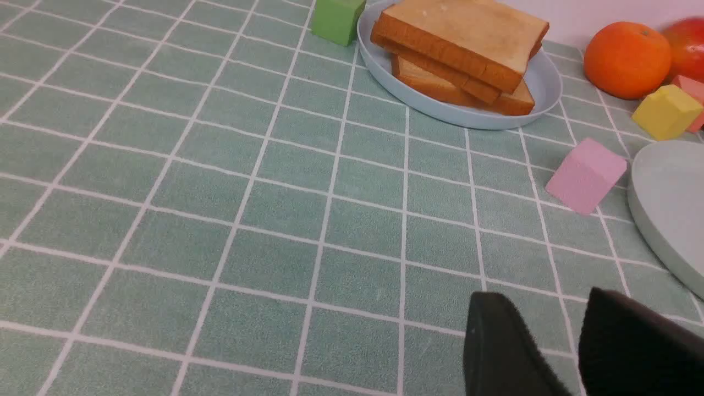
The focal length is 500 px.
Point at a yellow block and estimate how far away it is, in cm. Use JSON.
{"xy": [668, 110], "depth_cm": 43.5}
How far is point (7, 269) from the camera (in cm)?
20.8
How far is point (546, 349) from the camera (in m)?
0.258
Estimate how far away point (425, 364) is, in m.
0.232
